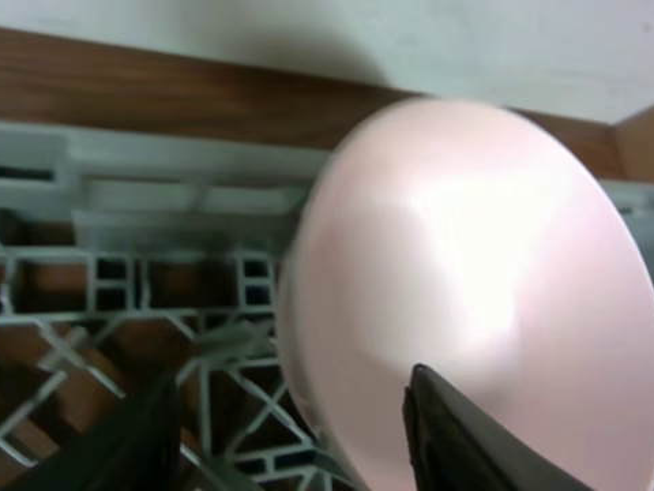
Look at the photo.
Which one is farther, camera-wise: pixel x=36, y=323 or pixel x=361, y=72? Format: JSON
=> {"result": "pixel x=361, y=72"}
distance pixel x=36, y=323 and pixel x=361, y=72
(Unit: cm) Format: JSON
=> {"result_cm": 23.8}
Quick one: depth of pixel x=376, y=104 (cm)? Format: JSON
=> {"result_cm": 31.0}
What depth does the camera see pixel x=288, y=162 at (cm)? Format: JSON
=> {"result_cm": 15.1}
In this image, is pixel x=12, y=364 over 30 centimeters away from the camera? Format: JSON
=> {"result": false}
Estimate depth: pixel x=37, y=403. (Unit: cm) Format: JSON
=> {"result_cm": 16.6}
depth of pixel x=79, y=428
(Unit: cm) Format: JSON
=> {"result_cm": 17.5}
